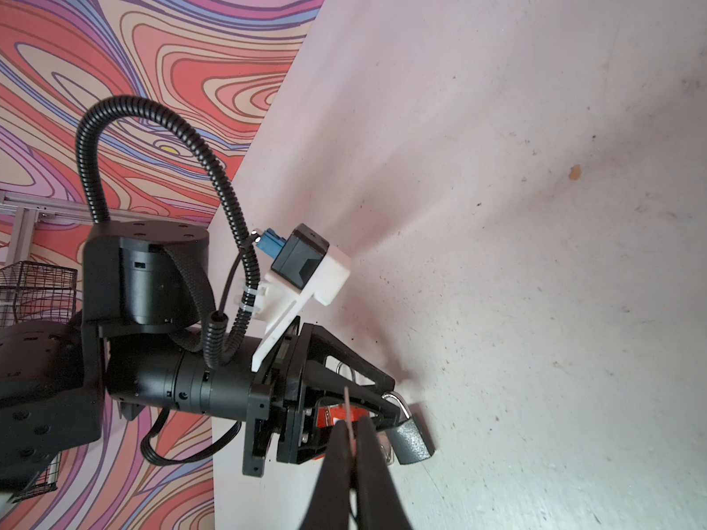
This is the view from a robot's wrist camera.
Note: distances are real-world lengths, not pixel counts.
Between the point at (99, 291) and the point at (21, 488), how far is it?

~12 cm

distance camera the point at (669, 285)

I'd estimate 14 cm.

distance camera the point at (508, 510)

About 18 cm from the camera.

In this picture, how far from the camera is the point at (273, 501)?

The depth is 42 cm.

